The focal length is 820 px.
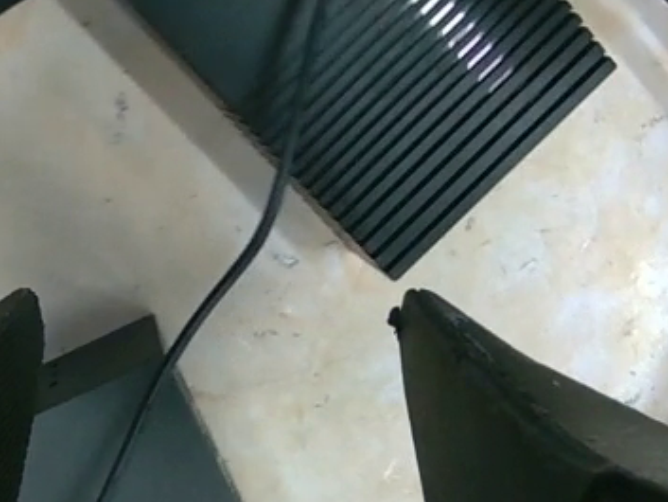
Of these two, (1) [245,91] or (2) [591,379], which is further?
(2) [591,379]

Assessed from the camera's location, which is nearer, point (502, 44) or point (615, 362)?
point (502, 44)

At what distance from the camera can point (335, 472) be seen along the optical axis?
21.7 cm

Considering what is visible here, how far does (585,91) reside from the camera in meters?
0.18

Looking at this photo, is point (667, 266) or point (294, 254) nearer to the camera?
point (294, 254)

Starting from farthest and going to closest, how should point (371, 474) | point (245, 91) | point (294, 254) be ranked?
point (371, 474)
point (294, 254)
point (245, 91)

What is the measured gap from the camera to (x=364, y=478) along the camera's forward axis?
8.67 inches

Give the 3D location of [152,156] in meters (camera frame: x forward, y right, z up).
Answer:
(0.180, -0.041, 0.021)

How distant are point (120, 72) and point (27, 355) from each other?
0.228ft

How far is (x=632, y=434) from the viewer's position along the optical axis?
0.09 meters

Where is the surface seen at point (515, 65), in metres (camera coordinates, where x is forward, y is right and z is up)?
(0.172, 0.036, 0.038)

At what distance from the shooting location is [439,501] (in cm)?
12.7

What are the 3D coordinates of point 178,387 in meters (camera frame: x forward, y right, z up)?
(0.172, -0.033, -0.029)

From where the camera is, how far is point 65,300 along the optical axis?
0.602 ft

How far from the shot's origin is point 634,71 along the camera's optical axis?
211mm

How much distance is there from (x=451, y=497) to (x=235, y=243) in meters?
0.09

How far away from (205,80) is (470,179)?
0.06 meters

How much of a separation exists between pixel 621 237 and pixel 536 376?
4.95 inches

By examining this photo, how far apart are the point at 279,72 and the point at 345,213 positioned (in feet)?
0.11

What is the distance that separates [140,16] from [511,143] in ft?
0.27

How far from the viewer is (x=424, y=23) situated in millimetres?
164

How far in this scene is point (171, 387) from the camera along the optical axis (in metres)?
0.17

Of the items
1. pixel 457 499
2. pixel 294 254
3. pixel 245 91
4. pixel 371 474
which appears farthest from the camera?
pixel 371 474
